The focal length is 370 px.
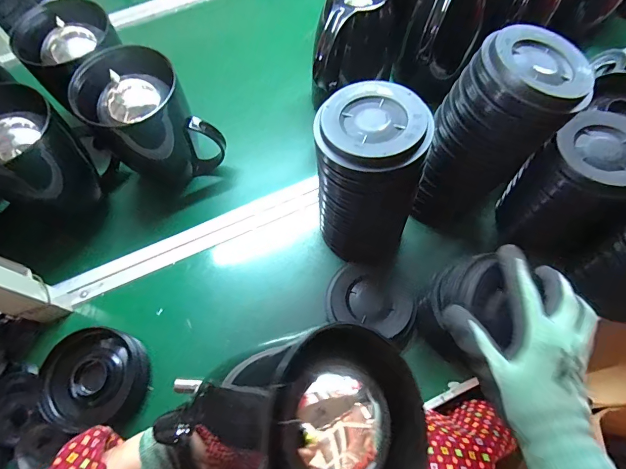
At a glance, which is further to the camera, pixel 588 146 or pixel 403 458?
pixel 588 146

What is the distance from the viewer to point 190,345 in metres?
0.515

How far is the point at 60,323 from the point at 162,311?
0.470 feet

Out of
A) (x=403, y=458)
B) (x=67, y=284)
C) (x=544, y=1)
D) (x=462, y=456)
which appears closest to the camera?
(x=403, y=458)

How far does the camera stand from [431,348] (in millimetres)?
503

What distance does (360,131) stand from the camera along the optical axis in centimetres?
38.9

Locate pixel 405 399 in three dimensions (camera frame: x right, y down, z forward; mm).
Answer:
(66, 119, 265)

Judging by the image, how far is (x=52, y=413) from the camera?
1.457 feet

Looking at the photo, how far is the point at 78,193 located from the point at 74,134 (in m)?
0.106

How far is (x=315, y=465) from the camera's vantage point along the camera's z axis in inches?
9.42

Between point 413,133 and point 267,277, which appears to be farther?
point 267,277

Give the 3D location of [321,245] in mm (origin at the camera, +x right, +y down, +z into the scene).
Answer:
(13, 17, 570)

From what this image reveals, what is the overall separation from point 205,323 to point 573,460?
16.97 inches

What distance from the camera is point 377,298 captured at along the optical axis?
1.689 ft

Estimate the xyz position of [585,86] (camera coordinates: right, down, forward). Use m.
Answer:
(0.279, -0.151, 0.392)

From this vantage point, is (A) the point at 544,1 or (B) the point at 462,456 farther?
(A) the point at 544,1

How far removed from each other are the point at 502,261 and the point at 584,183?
7.06 inches

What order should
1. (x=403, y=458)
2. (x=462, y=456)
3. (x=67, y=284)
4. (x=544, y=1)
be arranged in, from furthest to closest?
(x=544, y=1), (x=67, y=284), (x=462, y=456), (x=403, y=458)

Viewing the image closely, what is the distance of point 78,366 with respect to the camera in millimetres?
468

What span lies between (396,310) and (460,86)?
0.289 meters

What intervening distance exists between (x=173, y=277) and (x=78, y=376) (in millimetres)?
170

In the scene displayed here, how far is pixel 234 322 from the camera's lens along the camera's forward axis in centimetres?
53.3

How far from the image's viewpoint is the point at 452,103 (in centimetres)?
45.7
